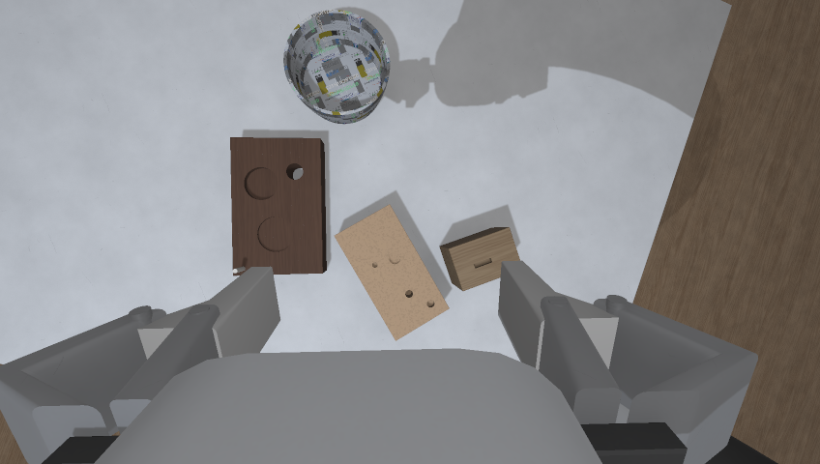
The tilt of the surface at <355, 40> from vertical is 10 deg.
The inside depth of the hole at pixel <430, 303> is 8 millimetres.
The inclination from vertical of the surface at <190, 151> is 90 deg.
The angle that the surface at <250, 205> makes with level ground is 0 deg.
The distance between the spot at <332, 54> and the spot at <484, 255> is 318 millimetres.
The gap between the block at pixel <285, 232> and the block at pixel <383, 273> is 15 millimetres.
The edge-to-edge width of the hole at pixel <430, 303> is 10 millimetres.
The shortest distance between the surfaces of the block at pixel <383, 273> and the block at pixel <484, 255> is 22 millimetres.
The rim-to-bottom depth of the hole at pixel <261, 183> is 8 millimetres.
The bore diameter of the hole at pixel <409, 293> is 9 millimetres.
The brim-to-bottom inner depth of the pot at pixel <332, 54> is 53 millimetres.
